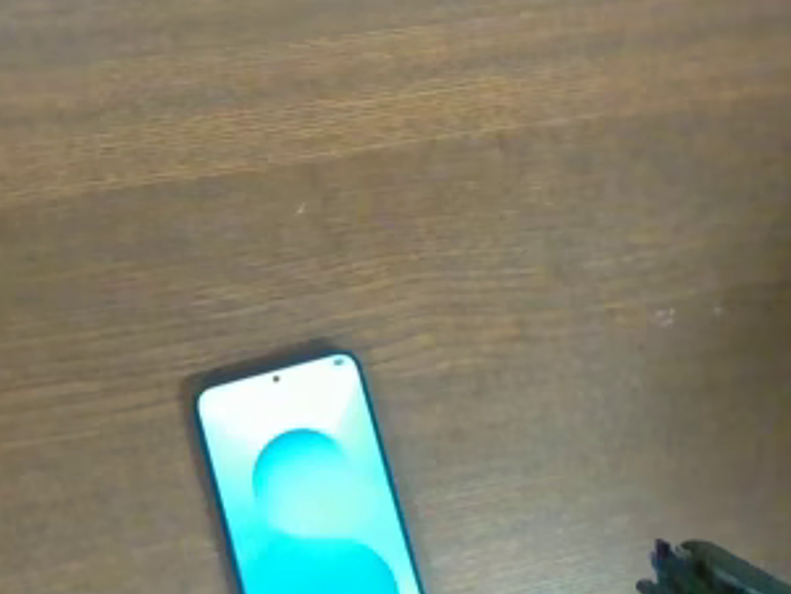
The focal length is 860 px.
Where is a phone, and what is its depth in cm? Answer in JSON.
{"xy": [287, 429], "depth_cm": 37.0}
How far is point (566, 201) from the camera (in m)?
0.41
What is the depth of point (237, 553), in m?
0.36
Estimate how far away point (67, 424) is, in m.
0.37
